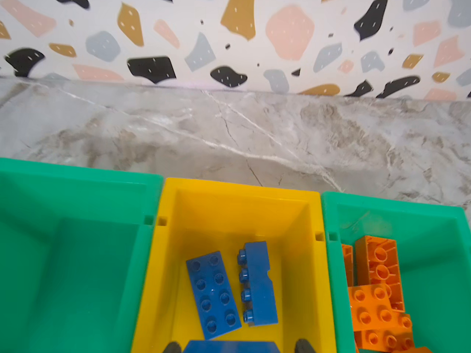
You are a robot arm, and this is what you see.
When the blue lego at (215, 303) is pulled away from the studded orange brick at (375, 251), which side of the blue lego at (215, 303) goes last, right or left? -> right
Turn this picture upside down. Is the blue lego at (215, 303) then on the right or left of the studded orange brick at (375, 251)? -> right
